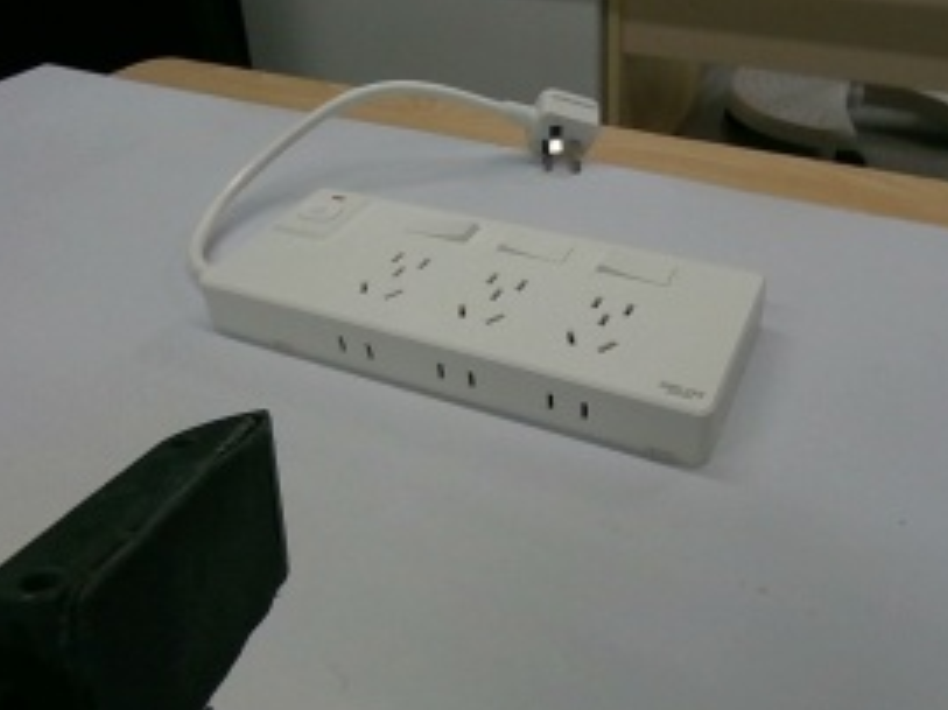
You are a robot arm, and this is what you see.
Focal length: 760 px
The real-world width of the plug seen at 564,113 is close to 0.033 m.
